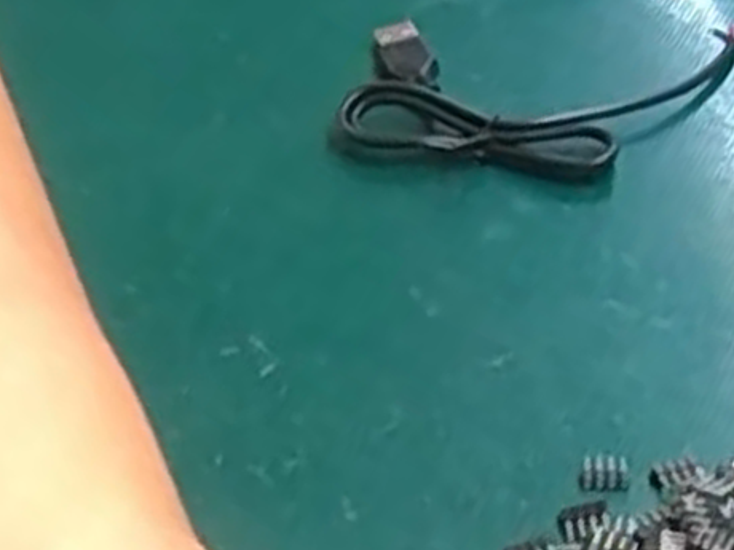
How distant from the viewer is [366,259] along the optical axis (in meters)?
0.324

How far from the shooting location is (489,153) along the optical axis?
34.1 cm

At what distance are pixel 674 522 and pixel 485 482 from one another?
0.040 meters

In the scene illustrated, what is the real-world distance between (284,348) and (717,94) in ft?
0.488

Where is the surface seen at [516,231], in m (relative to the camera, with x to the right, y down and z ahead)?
(0.039, -0.011, 0.325)

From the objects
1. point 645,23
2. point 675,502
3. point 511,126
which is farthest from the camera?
point 645,23

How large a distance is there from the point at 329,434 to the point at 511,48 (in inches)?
5.95

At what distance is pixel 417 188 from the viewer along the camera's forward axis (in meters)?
0.341

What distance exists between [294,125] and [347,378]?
3.93 inches

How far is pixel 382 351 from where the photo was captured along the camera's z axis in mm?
298

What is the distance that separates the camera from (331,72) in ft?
1.247

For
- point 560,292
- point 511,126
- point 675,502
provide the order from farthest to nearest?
point 511,126
point 560,292
point 675,502

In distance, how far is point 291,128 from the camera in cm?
36.5

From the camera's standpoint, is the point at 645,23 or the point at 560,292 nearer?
the point at 560,292

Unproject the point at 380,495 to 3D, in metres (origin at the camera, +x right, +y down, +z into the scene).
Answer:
(0.003, 0.047, 0.271)

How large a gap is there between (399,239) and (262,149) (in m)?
0.057

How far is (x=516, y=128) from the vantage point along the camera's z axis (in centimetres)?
34.0

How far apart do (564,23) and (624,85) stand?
0.046 meters

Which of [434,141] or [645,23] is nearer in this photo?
[434,141]

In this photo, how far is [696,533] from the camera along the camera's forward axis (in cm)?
24.5

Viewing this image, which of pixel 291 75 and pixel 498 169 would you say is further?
pixel 291 75

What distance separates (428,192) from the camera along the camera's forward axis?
0.340m

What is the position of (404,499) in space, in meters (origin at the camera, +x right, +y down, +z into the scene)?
(0.008, 0.048, 0.269)
